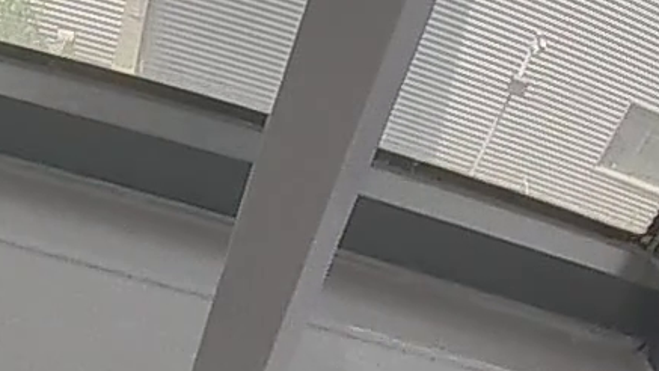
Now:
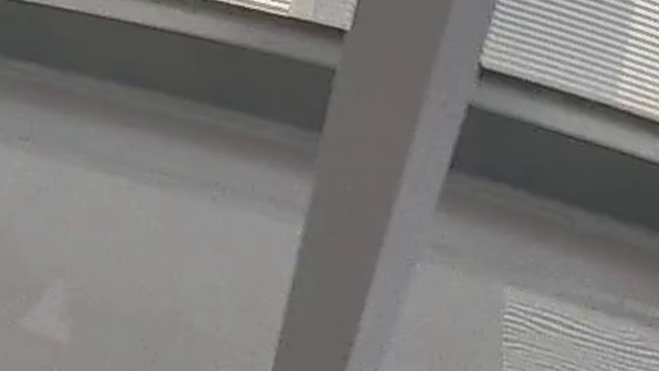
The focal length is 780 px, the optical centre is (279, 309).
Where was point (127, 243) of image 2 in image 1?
[1, 328]
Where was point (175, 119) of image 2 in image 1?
[35, 181]
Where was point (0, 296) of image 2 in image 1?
out of view
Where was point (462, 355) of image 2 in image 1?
out of view
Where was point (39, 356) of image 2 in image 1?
out of view
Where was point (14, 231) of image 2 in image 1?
out of view
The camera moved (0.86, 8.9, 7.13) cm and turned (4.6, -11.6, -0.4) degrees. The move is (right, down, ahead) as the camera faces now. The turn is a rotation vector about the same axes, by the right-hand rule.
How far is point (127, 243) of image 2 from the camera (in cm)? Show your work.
In image 1: (1, 328)
Lens distortion: too large to triangulate
Estimated depth ≈ 43.9 cm
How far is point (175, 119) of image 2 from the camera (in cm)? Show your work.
In image 1: (35, 181)
Lens distortion: too large to triangulate
Estimated depth ≈ 57.4 cm
